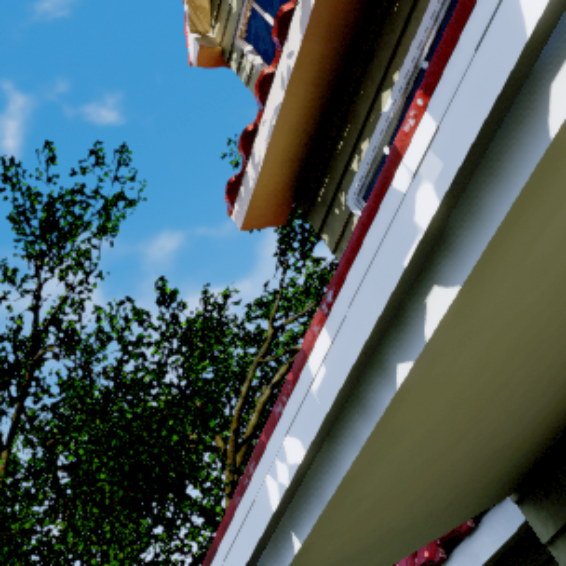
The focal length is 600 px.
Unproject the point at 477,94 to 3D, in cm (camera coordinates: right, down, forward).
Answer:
(41, -39, 117)

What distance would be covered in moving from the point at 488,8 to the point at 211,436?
19.9 m

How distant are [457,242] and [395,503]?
1.50m

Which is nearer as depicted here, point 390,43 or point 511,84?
point 511,84

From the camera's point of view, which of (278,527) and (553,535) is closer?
(278,527)

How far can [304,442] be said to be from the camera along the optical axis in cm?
201

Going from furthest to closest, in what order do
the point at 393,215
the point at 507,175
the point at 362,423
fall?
the point at 362,423 > the point at 393,215 > the point at 507,175

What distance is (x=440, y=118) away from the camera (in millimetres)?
1264

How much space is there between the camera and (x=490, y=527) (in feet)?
15.7

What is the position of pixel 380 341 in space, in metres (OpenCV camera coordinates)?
(0.27, 0.15, 1.69)

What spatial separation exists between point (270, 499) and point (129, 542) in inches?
659

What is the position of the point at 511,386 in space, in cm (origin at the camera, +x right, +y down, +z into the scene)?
(83, 35, 221)

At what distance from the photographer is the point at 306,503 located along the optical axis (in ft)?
7.18

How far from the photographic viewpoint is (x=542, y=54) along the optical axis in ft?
3.56

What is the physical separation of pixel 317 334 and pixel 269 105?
10.9 feet

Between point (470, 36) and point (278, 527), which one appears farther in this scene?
point (278, 527)

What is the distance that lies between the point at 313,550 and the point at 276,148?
3.28 metres

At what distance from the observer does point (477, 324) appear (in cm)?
162

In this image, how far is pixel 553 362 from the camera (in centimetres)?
228

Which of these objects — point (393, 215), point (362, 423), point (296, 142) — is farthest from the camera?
point (296, 142)

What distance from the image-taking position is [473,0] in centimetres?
112

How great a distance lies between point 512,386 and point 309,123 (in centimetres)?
322

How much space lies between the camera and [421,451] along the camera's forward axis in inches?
87.1
